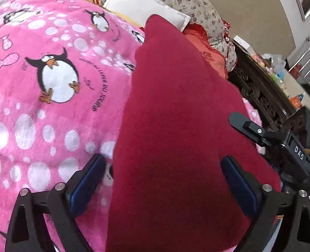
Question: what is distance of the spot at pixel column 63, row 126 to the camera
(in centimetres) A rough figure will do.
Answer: 9 cm

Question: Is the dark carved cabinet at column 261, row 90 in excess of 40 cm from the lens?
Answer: Yes

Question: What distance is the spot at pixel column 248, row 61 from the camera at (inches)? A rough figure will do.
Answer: 38 in

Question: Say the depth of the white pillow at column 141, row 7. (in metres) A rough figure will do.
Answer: 0.46 m

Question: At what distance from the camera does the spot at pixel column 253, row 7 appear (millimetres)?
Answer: 802 mm

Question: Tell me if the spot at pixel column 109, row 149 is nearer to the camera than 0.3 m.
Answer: Yes

